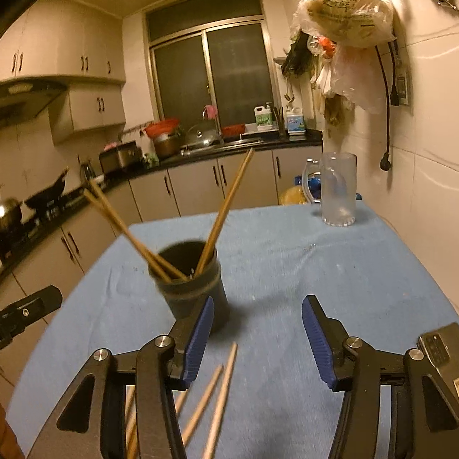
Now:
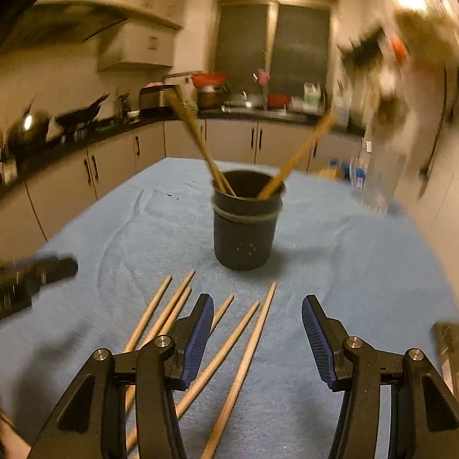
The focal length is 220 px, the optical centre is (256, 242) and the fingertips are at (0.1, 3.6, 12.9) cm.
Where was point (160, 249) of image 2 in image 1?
[134, 330]
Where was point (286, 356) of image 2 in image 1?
[256, 411]
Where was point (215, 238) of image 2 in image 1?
[173, 314]
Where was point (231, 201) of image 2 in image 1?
[171, 287]
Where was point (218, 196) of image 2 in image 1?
[160, 283]
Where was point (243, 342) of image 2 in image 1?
[212, 406]
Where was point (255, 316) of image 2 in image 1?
[220, 379]
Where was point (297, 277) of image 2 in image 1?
[258, 330]
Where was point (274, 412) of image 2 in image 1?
out of view
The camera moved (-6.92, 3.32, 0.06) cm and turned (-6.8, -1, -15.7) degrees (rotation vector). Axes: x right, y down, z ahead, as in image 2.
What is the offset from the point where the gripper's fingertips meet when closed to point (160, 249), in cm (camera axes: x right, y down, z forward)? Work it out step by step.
Match in image 1: (134, 330)
Lens distortion: too large to triangulate
Estimated depth ≈ 28.7 cm
Right of the camera ≈ -13.4 cm
Down from the camera ≈ 1.0 cm
Offset = (right, down, depth) - fingertips = (-13.4, 1.0, 28.7) - (0.1, 3.6, 12.9) = (-13.5, -2.6, 15.8) cm
Between the fingers? no
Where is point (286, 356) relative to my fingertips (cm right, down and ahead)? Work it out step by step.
Match in image 1: (256, 411)
Lens distortion: too large to triangulate
Estimated depth ≈ 18.5 cm
Right of the camera ≈ 2.9 cm
Down from the camera ≈ 10.7 cm
Offset = (right, down, depth) - fingertips = (2.9, 10.7, 18.5) - (0.1, 3.6, 12.9) = (2.8, 7.1, 5.6) cm
Between the fingers? no
